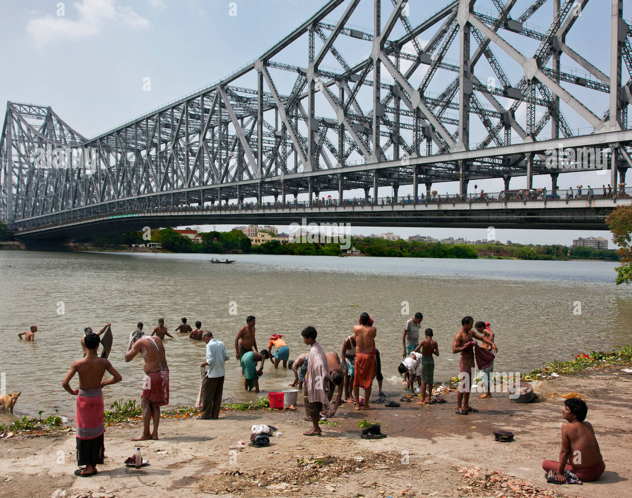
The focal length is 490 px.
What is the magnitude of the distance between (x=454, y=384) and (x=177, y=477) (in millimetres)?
7223

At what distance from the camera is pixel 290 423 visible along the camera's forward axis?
26.4 ft

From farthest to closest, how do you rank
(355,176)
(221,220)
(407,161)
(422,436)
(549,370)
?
(221,220) > (355,176) > (407,161) > (549,370) > (422,436)

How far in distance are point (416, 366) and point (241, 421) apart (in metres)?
4.01

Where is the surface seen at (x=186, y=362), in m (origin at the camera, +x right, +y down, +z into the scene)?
(-3.51, 3.08, 13.26)

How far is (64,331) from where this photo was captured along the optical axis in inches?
711

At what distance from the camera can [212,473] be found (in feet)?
18.6

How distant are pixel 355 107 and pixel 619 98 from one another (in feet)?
107

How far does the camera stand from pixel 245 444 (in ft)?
22.2

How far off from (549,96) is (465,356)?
42.9m

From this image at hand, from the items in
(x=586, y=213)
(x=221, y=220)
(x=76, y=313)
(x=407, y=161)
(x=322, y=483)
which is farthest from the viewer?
(x=221, y=220)

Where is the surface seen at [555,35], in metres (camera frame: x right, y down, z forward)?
(20.55, -18.27, 42.20)

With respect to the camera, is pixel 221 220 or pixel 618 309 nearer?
pixel 618 309

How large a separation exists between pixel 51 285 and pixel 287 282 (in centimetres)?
1875

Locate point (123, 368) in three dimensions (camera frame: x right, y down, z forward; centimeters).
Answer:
(-490, 305, 1245)

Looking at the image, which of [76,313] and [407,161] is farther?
[407,161]

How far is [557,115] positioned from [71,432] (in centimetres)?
4763

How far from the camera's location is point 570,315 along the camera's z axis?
23.8 metres

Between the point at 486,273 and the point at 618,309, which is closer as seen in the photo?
the point at 618,309

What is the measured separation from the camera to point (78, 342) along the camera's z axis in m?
16.2

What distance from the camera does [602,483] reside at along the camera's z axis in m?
5.16

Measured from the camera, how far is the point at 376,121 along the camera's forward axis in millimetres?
54777

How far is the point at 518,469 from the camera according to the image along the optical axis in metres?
5.61
